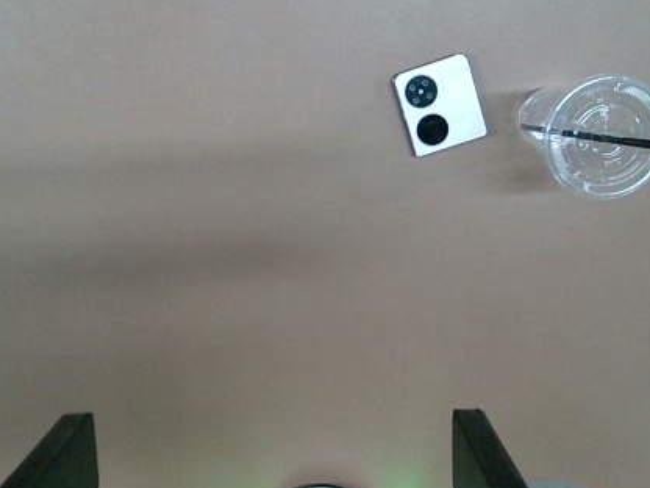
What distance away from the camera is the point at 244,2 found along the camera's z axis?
0.574m

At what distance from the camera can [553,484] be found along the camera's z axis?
28.97 inches

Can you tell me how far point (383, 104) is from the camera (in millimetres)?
603

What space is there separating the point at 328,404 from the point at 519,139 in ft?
1.187

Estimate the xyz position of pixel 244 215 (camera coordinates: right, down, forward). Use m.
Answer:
(-0.086, -0.031, 0.642)

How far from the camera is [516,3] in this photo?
0.570m

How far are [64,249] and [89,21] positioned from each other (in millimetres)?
245

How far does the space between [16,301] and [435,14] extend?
548mm

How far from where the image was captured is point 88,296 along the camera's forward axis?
0.675m

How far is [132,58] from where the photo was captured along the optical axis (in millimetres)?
593

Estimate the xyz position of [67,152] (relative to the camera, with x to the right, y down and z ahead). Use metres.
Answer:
(-0.271, -0.096, 0.625)

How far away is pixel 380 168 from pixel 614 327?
315 millimetres

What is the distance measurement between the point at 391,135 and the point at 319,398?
0.311 m

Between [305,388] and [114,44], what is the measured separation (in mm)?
426

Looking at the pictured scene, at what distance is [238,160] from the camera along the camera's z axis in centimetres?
62.4

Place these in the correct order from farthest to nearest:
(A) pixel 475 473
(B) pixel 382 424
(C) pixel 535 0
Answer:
(B) pixel 382 424 → (C) pixel 535 0 → (A) pixel 475 473

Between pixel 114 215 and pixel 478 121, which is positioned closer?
pixel 478 121

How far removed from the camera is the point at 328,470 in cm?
73.8

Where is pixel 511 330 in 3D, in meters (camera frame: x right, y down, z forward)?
(0.205, 0.095, 0.676)

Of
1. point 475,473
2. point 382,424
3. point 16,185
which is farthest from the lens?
point 382,424

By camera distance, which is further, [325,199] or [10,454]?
[10,454]

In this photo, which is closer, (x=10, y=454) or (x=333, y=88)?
(x=333, y=88)

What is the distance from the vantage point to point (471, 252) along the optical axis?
64.9 centimetres
